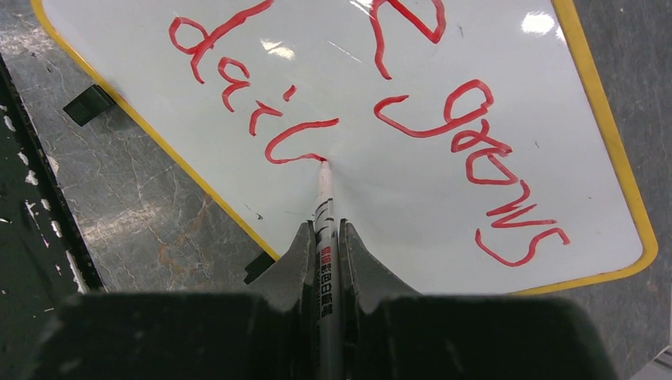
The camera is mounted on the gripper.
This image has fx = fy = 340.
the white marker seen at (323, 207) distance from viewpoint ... 15 centimetres.
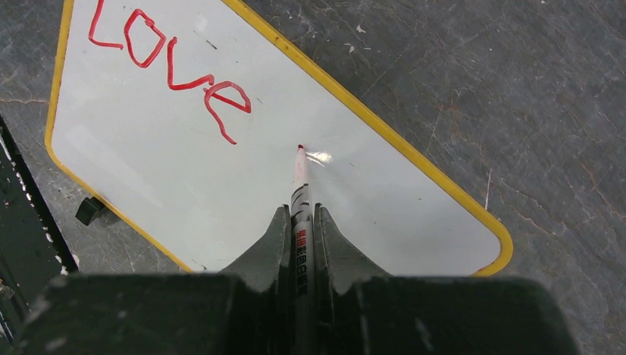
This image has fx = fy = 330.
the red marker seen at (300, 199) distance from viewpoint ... 15 centimetres.
